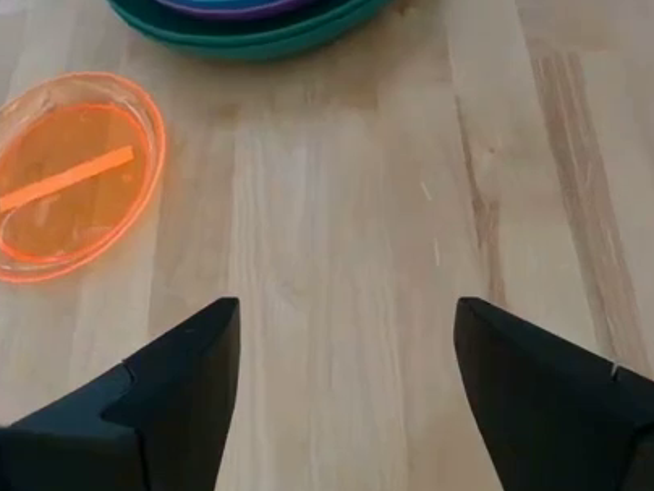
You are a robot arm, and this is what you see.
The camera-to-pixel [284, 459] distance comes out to 25.5 centimetres.
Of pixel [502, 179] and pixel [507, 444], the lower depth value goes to pixel [507, 444].
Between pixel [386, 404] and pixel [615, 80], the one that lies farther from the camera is pixel [615, 80].
